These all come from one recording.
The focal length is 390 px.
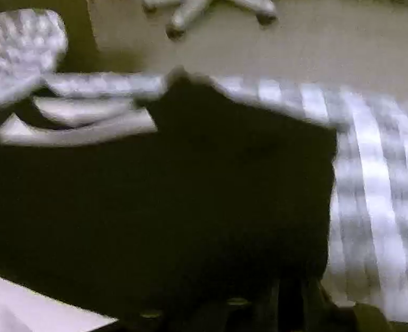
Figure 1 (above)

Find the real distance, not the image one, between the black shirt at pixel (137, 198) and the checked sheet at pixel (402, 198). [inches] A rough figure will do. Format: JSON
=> {"value_in": 6}
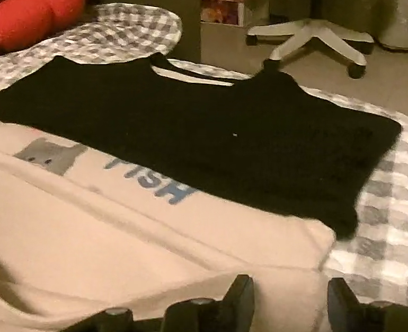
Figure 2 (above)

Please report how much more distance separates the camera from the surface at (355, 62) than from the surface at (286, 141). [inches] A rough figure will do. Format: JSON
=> {"value_in": 41}
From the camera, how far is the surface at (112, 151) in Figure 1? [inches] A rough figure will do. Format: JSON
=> {"value_in": 9}
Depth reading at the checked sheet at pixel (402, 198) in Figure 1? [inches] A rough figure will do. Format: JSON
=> {"value_in": 8}
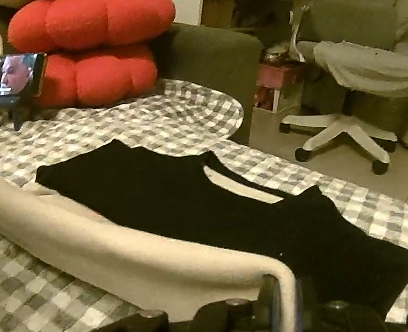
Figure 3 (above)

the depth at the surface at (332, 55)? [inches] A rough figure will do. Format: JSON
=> {"value_in": 51}
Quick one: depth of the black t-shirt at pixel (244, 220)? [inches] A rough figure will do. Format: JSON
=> {"value_in": 15}
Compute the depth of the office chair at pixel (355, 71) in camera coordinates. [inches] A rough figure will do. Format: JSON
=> {"value_in": 51}
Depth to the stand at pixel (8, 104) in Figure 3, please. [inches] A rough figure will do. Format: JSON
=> {"value_in": 24}
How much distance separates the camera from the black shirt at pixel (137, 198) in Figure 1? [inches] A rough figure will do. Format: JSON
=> {"value_in": 8}
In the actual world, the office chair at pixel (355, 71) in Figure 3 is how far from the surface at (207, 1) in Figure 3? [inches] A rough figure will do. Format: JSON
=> {"value_in": 31}
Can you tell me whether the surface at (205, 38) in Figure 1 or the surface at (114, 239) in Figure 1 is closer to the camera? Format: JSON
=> {"value": "surface at (114, 239) in Figure 1"}
